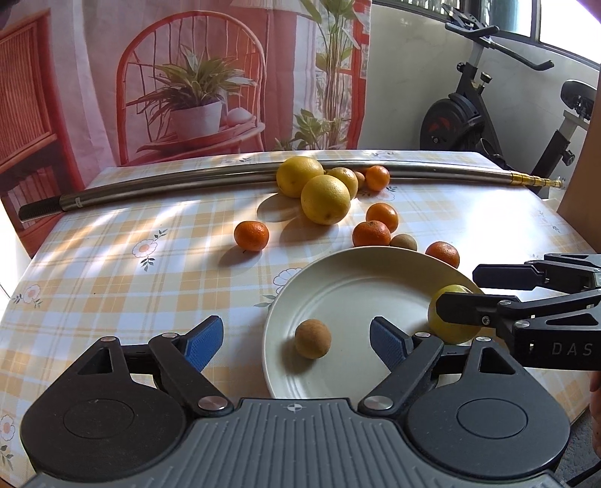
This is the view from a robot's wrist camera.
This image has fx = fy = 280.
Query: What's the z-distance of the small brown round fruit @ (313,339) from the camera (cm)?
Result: 17.8
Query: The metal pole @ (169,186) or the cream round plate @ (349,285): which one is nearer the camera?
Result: cream round plate
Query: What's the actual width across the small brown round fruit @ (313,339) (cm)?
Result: 2.6
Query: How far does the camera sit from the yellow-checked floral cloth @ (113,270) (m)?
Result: 0.252
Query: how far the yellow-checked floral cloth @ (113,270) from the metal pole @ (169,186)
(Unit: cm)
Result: 15.8
